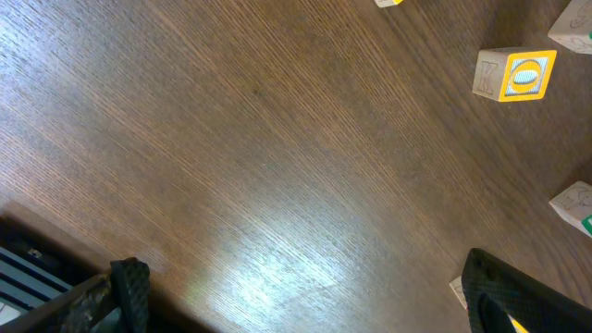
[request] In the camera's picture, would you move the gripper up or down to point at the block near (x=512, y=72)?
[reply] Up.
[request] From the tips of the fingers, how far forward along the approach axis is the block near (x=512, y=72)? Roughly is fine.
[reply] 12 centimeters.
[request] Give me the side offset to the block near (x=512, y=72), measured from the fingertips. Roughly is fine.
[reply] Right: 14 centimeters.
